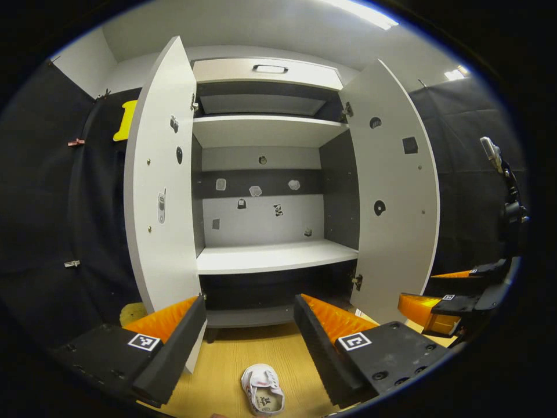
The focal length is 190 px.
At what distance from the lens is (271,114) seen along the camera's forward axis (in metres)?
0.732

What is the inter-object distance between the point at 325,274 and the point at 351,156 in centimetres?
52.1

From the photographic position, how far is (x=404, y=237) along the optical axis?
32.0 centimetres

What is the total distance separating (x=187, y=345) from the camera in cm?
7.8

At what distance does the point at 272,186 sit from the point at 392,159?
1.556 ft

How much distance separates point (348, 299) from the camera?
0.512 m

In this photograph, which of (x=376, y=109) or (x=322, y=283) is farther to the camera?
(x=322, y=283)

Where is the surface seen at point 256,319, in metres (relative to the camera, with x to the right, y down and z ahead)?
(-0.050, 0.356, 0.441)

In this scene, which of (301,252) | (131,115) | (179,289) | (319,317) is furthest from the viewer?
(131,115)

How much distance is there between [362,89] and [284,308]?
755 mm

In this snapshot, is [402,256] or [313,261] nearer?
[402,256]

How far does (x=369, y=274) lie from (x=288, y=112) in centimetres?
77.4

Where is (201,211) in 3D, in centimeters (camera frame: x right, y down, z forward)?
(-27.7, 1.0, 62.5)

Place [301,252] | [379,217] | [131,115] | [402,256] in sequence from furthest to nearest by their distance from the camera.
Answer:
[131,115] → [301,252] → [379,217] → [402,256]

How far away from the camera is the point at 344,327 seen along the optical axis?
0.294ft

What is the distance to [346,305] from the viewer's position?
0.487m

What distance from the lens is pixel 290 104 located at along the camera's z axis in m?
0.655

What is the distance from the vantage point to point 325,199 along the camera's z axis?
74.0 cm

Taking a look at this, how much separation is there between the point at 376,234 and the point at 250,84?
0.626 m

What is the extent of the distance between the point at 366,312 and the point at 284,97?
86.1 cm

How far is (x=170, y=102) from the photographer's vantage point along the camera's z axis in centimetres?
24.9

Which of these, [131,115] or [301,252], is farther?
[131,115]

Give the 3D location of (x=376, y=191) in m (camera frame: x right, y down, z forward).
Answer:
(0.244, -0.049, 0.411)
